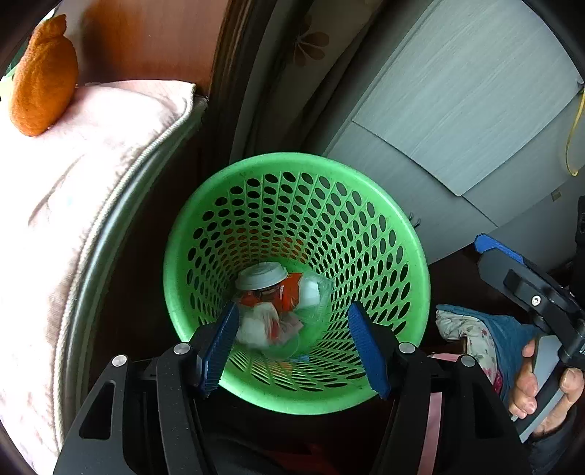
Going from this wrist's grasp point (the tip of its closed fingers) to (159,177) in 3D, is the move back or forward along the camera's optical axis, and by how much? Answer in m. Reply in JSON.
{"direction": "forward", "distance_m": 0.026}

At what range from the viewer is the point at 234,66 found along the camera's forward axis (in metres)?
0.167

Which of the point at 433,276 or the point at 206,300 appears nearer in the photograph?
the point at 206,300

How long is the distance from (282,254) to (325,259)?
0.086 metres

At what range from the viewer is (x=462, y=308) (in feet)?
1.675

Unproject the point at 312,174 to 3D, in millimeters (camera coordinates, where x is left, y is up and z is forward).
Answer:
(-25, 94, 271)

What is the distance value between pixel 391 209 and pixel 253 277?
0.236 m

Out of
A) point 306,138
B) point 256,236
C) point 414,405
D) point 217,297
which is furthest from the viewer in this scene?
point 306,138

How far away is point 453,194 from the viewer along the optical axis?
0.499 meters

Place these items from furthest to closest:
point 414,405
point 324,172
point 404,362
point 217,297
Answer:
point 217,297, point 324,172, point 404,362, point 414,405

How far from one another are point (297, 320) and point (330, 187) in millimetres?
237

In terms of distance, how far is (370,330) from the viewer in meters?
0.090

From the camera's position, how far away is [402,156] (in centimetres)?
44.5

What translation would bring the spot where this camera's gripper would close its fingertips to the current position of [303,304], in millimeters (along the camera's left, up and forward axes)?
(-22, -68, 280)

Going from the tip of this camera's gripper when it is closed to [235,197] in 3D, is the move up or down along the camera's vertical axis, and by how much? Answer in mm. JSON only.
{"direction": "up", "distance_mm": 95}

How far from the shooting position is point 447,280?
101.5cm

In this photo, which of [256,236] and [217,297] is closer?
[217,297]

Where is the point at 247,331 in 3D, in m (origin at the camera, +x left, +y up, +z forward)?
(0.064, -0.118, 0.304)

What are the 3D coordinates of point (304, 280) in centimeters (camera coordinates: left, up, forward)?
(-2.3, -6.2, 43.0)

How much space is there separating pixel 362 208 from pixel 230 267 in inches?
8.75

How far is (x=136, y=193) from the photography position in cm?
13.2

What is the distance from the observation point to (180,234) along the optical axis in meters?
0.183

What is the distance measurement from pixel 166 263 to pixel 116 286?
0.049m

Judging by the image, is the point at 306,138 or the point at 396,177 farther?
the point at 306,138

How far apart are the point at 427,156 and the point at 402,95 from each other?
16.5cm

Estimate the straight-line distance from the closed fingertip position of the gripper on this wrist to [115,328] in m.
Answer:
0.144

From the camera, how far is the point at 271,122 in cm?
54.1
